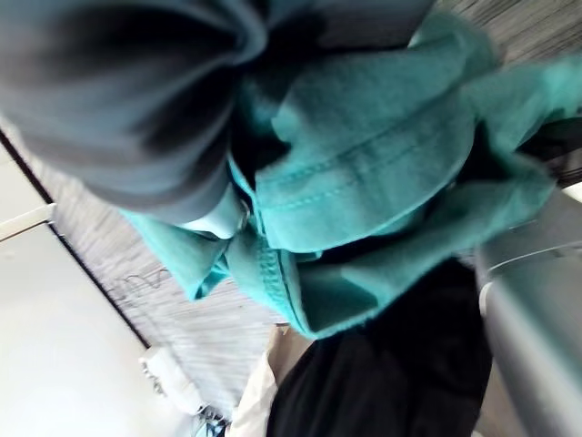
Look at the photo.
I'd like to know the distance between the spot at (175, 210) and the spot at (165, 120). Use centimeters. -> 3.3
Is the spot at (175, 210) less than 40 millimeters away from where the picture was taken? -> No
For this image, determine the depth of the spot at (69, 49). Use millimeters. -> 50
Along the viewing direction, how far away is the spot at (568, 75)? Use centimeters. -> 15.6
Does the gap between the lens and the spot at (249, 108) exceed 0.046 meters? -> Yes
